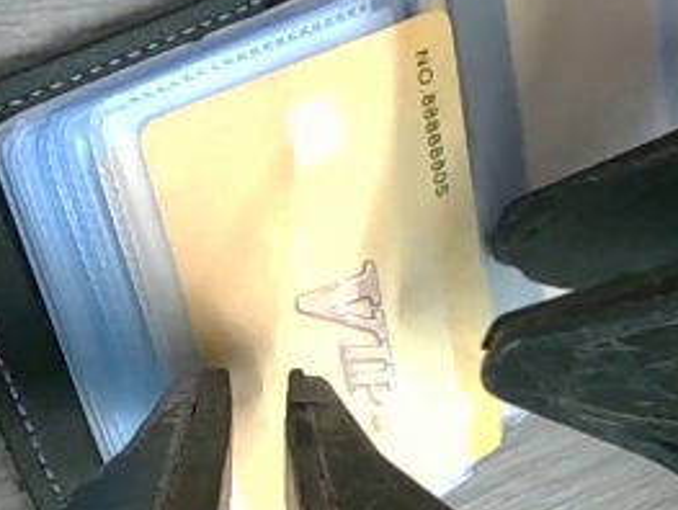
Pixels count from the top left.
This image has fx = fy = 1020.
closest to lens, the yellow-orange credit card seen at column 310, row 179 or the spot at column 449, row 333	The yellow-orange credit card seen at column 310, row 179
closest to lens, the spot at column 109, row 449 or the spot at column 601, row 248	The spot at column 109, row 449
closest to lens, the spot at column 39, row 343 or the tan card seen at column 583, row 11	The spot at column 39, row 343
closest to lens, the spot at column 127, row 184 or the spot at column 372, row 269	The spot at column 127, row 184
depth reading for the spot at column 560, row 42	7 inches
